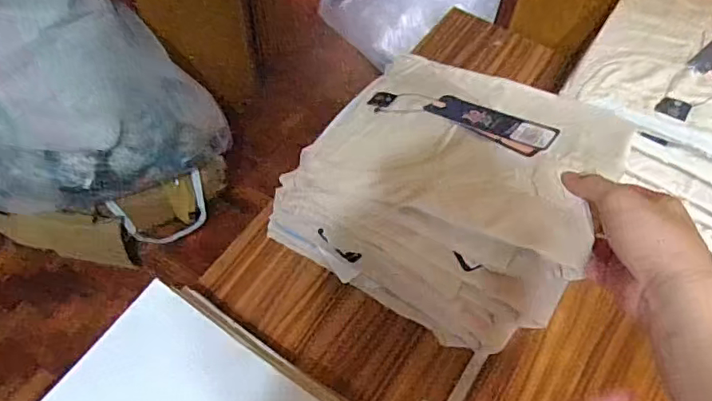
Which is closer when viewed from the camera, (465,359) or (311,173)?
(311,173)

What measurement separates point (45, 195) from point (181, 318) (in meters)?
0.862

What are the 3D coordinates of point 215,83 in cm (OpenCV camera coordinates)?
(-39.7, -33.2, 154.5)

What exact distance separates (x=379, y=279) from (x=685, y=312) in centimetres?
27.5

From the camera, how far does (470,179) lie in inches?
18.03

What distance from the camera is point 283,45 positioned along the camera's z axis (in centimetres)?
173.3

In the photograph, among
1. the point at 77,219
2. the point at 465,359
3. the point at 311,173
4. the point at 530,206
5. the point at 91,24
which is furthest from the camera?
the point at 77,219

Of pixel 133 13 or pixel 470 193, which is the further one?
pixel 133 13

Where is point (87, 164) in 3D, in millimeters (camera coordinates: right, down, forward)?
(-565, -76, 1146)

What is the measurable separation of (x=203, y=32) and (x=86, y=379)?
119.6 centimetres

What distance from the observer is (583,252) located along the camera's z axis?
1.386 ft

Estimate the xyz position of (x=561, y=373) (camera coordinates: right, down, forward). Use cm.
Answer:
(21.0, 17.7, 55.7)

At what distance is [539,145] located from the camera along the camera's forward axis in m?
0.472

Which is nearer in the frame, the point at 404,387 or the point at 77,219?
the point at 404,387

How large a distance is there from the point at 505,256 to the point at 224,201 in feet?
3.855

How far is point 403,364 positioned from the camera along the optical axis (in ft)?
1.809

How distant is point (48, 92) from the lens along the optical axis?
106.4 centimetres

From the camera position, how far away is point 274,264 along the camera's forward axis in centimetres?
60.0

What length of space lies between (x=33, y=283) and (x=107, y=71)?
76.7 cm

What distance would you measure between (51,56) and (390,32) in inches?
41.23

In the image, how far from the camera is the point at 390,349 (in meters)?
0.558

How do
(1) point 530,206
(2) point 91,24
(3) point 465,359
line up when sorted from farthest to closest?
(2) point 91,24, (3) point 465,359, (1) point 530,206

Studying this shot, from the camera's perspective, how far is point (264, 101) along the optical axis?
1.690 metres
